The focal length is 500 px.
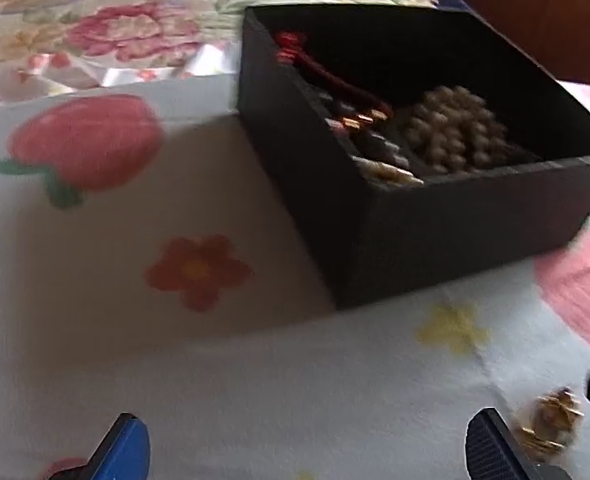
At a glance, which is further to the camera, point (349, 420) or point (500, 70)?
point (500, 70)

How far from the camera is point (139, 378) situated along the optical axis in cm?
14.6

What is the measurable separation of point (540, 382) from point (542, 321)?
0.092ft

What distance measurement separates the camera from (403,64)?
9.70 inches

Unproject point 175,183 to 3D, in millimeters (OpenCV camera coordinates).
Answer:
(-50, -24, 205)

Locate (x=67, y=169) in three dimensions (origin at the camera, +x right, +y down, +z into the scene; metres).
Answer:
(-0.100, -0.032, 0.205)

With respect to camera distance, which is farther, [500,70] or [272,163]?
[500,70]

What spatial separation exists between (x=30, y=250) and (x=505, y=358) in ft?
0.591

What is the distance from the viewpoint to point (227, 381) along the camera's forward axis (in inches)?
5.86

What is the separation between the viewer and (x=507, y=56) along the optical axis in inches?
8.78

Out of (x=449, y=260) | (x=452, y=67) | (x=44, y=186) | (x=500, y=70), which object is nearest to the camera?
(x=449, y=260)

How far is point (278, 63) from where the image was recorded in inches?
6.84

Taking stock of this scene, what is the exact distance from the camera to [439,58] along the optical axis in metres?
0.249

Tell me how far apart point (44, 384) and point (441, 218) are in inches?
5.26

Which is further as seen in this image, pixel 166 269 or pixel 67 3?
pixel 67 3

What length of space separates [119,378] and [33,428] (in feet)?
0.105

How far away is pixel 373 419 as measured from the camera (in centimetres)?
14.5

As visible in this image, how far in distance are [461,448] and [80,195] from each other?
0.172 meters

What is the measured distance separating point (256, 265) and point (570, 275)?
13.5cm

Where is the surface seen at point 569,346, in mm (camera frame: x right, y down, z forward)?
(107, 40, 172)

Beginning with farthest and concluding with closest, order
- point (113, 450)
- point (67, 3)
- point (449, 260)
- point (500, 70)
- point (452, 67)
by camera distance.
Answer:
1. point (67, 3)
2. point (452, 67)
3. point (500, 70)
4. point (449, 260)
5. point (113, 450)

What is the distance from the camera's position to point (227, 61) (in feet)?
2.604

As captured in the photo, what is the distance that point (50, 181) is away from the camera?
0.199m
